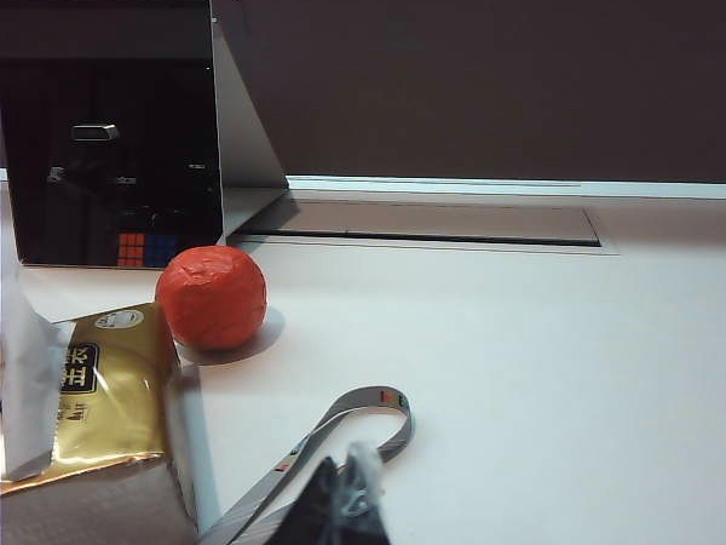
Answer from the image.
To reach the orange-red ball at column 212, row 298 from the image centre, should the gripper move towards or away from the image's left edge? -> Towards
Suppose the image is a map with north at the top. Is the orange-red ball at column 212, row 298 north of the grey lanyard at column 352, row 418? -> Yes
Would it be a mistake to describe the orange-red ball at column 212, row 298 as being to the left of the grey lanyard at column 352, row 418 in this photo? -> No
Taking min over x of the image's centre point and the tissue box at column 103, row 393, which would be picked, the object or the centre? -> The object
